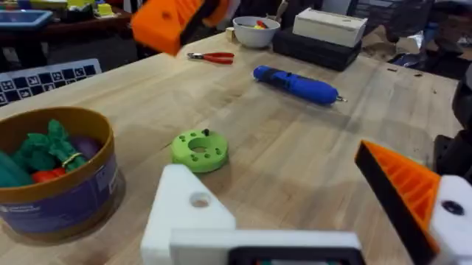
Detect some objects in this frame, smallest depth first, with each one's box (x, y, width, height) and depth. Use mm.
brown round tub: [0, 107, 117, 134], 264 mm
green round plastic part: [171, 130, 58, 43], 430 mm
blue electric screwdriver: [253, 66, 94, 39], 576 mm
black box: [273, 28, 88, 43], 749 mm
red-handled pliers: [187, 52, 48, 12], 757 mm
white box: [293, 8, 74, 39], 757 mm
white bowl: [233, 16, 47, 32], 821 mm
blue tray: [0, 10, 52, 21], 1159 mm

